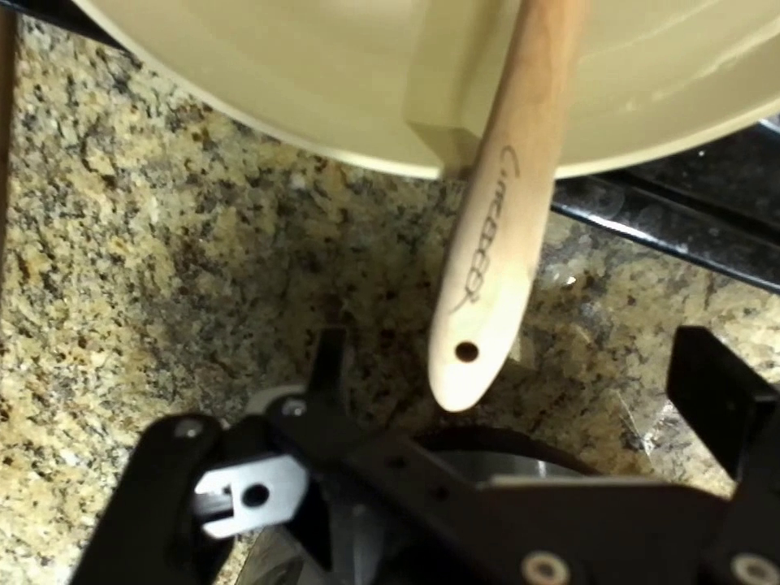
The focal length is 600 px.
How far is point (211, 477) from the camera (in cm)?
10.2
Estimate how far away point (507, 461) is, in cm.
27.9
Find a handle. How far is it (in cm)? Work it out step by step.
Location: (500, 222)
Edge pixels: (465, 194), (547, 212)
Apparent size = √((547 - 465)² + (212 - 194)²) = 84 px
True size ≈ 2.0 cm
Distance = focal length · true size / apparent size = 600 · 2.0 / 84 = 14.3 cm
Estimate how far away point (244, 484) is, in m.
0.11
